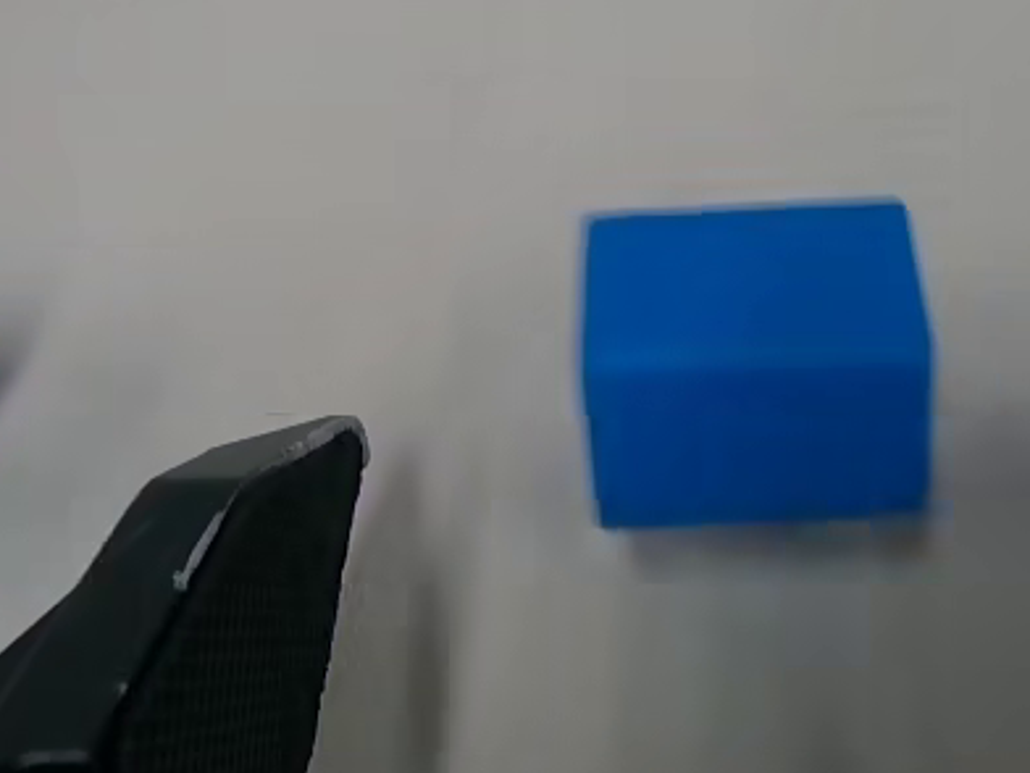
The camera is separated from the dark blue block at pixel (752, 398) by 88 mm.
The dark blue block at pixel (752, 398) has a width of 29 mm.
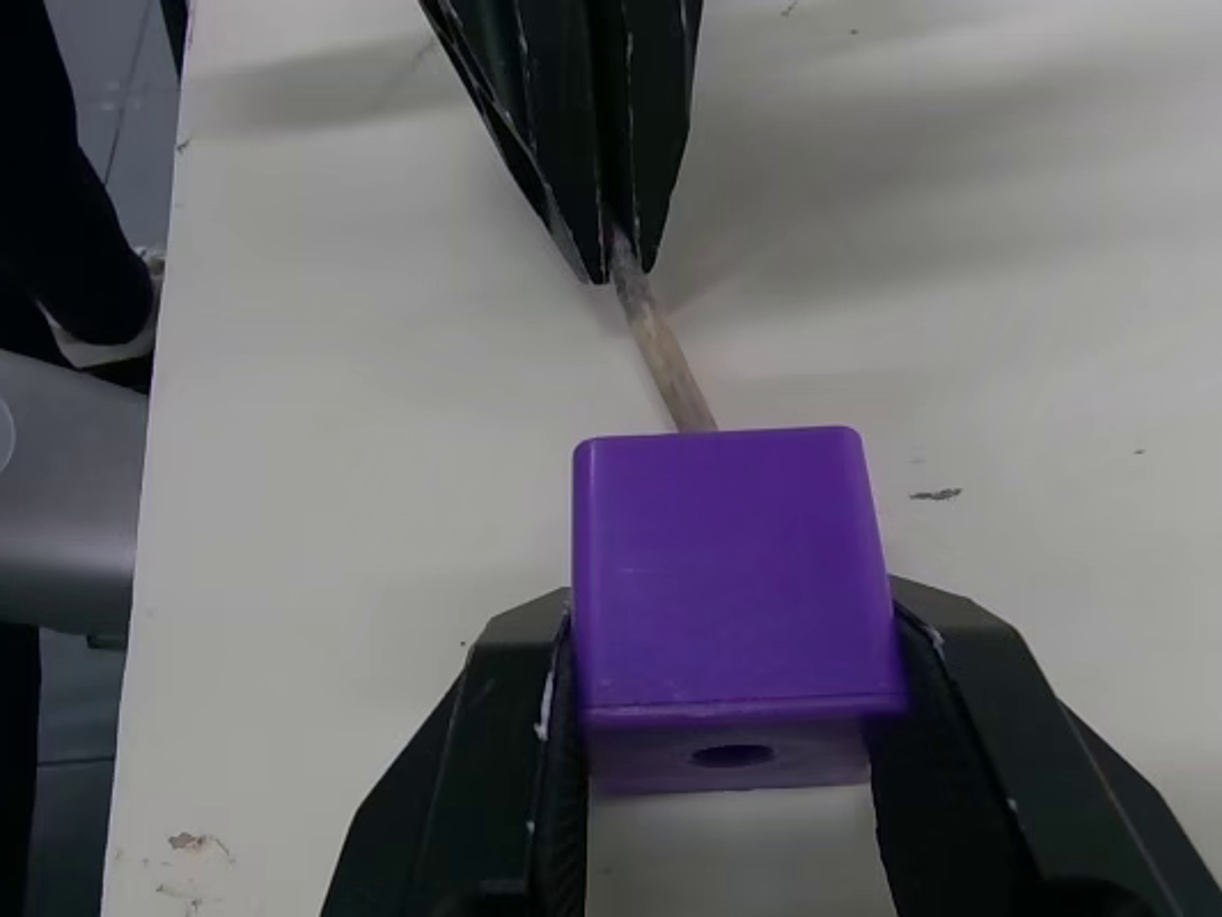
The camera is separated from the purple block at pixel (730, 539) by 83 mm.
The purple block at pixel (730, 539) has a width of 28 mm.
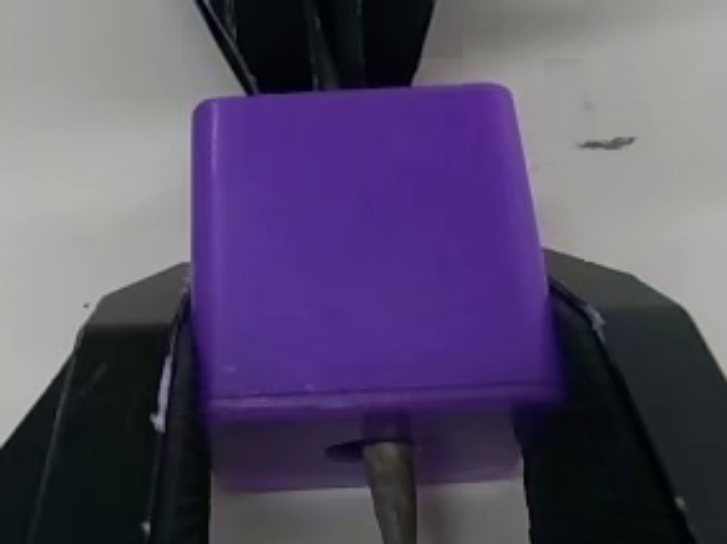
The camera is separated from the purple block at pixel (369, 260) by 80 mm.
